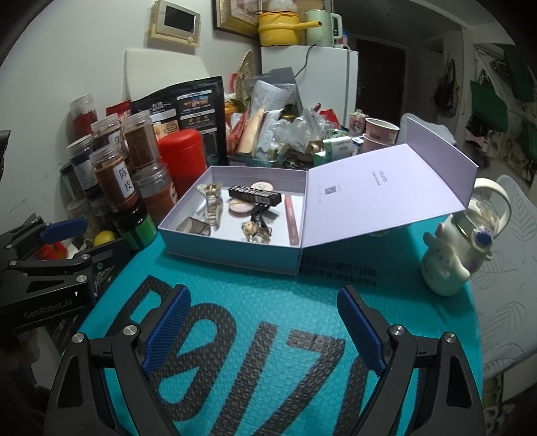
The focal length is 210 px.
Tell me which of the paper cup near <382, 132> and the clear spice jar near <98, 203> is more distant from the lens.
The paper cup.
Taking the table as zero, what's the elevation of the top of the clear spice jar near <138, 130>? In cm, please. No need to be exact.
22 cm.
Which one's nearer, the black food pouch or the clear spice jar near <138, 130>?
The clear spice jar.
